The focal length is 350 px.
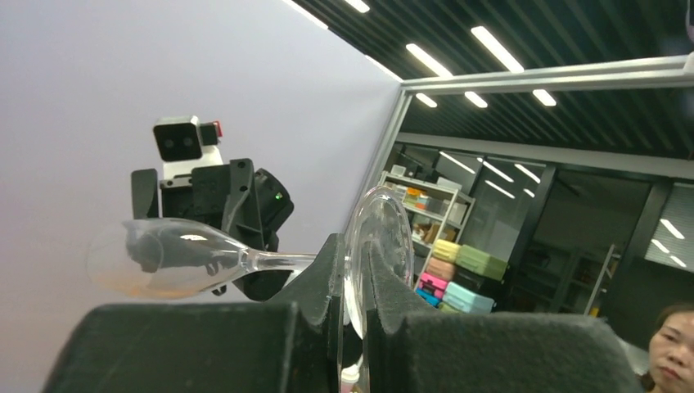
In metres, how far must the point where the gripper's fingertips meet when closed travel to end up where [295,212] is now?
0.708

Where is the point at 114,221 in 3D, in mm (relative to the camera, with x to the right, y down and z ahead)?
(-451, 40, 660)

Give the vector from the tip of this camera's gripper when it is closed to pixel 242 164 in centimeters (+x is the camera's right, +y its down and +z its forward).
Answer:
(-11.4, -5.5, 21.6)

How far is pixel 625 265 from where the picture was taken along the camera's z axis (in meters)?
3.250

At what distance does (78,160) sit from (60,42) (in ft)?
0.622

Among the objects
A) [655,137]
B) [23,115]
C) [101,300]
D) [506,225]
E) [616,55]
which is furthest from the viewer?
[506,225]

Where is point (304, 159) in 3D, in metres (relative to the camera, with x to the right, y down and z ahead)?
(-0.114, -0.096, 0.833)

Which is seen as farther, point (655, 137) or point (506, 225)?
point (506, 225)

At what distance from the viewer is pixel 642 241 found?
3.274 m

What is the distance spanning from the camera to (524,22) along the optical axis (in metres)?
2.278

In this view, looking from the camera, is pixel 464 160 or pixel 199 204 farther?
pixel 464 160

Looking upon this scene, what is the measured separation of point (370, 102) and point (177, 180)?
2.060 ft

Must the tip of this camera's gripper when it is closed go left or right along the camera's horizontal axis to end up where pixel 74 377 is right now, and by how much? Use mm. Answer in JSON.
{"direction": "left", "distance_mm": 23}

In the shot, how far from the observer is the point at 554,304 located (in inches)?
145.44

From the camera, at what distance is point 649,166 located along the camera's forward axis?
11.296ft

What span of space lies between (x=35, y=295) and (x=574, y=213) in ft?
14.581

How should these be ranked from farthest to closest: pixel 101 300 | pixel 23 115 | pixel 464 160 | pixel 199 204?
1. pixel 464 160
2. pixel 101 300
3. pixel 23 115
4. pixel 199 204

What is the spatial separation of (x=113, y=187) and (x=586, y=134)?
4.050 metres

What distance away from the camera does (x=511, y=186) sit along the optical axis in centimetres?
443.9

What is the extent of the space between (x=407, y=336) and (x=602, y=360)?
1.7 centimetres

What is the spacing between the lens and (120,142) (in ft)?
2.086

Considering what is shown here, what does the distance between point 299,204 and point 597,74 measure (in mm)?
625

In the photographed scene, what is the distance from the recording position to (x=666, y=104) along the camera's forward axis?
2.590 meters

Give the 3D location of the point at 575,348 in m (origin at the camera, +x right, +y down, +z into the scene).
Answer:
(0.020, 0.013, 0.031)

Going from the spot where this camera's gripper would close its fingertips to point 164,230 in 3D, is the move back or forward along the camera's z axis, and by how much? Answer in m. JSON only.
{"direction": "forward", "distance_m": 0.078}

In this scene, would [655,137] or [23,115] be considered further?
[655,137]

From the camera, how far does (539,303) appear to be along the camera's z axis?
12.460ft
